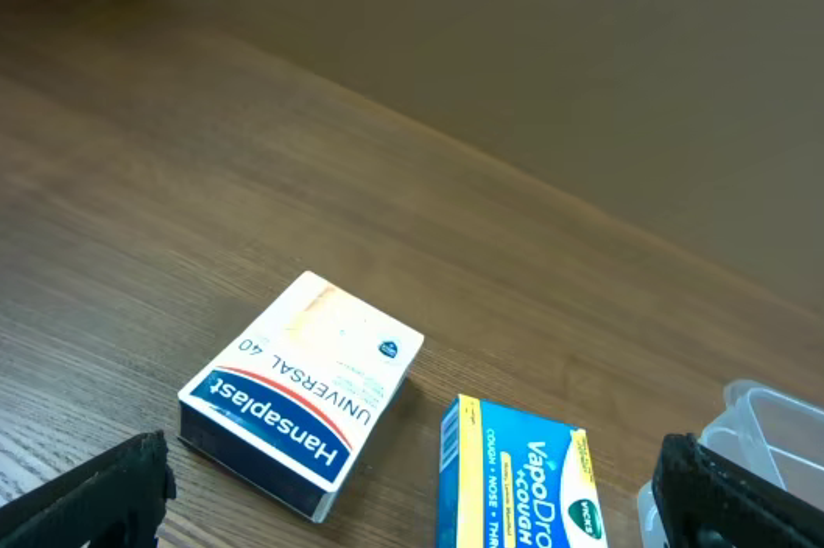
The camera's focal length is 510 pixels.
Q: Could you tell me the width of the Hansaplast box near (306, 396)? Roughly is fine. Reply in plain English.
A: Somewhere near 8 centimeters.
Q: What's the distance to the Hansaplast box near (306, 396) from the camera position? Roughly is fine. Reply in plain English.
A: Estimated at 23 centimeters.
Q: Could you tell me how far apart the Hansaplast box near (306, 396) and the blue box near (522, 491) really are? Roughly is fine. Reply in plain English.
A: Approximately 11 centimeters.
